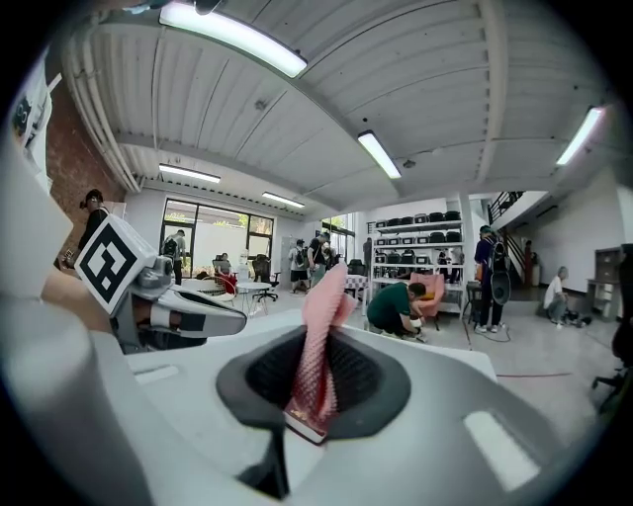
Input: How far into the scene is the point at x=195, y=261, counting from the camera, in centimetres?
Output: 365.1
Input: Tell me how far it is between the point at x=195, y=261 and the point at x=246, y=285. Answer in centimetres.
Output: 297.7
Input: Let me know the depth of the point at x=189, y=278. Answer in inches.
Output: 138.2
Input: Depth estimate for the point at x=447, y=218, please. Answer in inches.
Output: 97.3
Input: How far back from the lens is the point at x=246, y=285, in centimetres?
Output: 207.1
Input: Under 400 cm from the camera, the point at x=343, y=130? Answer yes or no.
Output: yes
